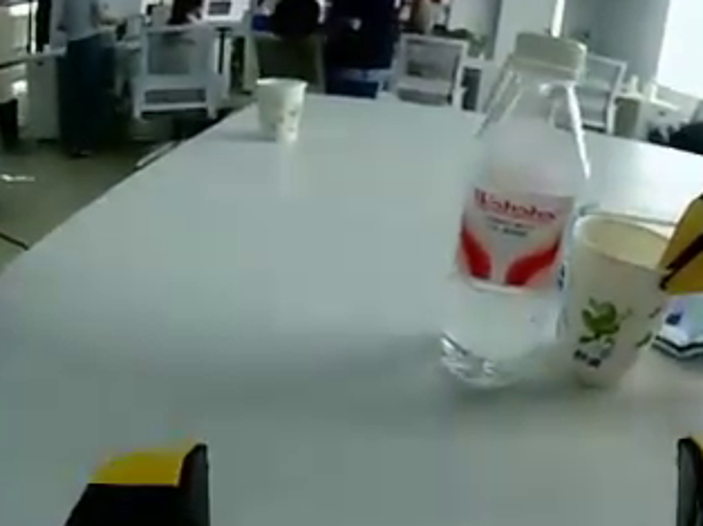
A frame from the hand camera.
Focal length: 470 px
Prompt: Is the white paper cup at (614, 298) most distant from the right or left edge of the photo?
Response: left

Prompt: If the photo were flipped upside down, which of the bottle at (529, 175) or the white paper cup would end up nearer the top edge?
Response: the white paper cup

Prompt: Suppose a robot drags the bottle at (529, 175) a little to the right. Relative to the image, is that away from the centre or toward the centre?
Response: away from the centre

